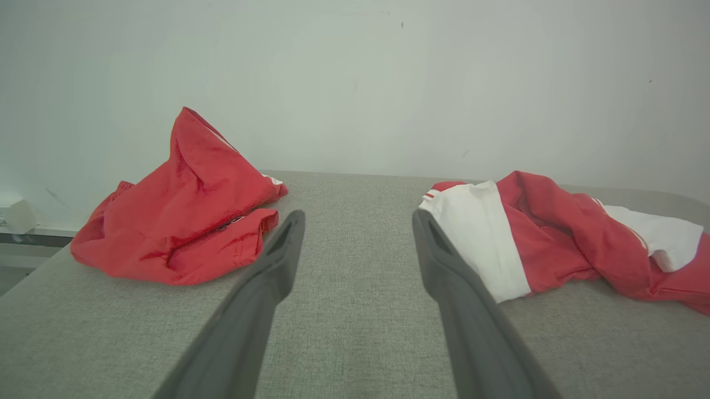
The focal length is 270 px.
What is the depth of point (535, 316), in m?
0.224
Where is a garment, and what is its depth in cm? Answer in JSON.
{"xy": [536, 234], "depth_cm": 25.5}
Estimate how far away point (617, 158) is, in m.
0.633
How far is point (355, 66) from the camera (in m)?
0.542
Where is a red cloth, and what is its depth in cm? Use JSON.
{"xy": [153, 239], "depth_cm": 23.2}
